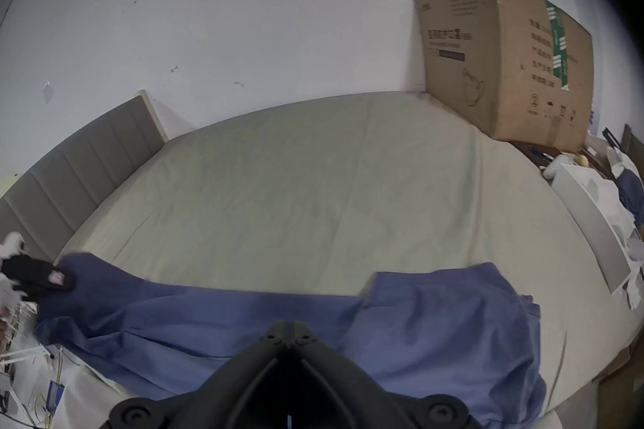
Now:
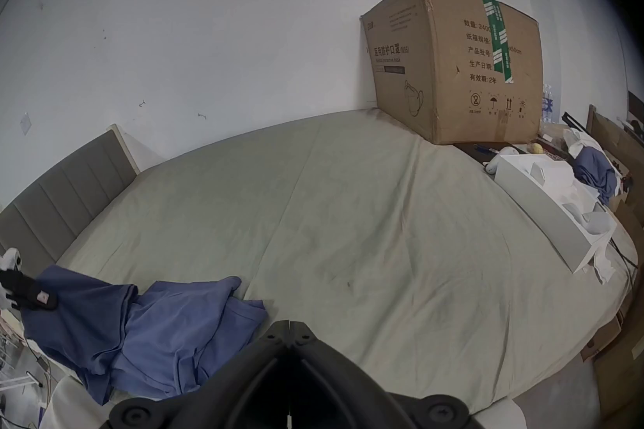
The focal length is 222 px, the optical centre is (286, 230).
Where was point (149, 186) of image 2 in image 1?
[182, 155]
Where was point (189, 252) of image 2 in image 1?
[236, 229]
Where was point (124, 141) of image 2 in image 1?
[152, 107]
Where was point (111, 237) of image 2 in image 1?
[138, 206]
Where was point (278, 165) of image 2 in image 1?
[332, 140]
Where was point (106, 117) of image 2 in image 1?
[134, 83]
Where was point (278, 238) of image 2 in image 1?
[348, 222]
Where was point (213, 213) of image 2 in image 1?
[262, 186]
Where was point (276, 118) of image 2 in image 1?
[320, 92]
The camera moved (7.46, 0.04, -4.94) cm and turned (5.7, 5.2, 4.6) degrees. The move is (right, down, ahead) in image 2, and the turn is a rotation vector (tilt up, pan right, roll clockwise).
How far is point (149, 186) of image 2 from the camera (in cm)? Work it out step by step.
Match in image 1: (182, 155)
Lens distortion: too large to triangulate
Depth by eye ≈ 85.3 cm
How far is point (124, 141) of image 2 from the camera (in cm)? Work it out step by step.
Match in image 1: (152, 107)
Lens distortion: too large to triangulate
Depth by eye ≈ 111.4 cm
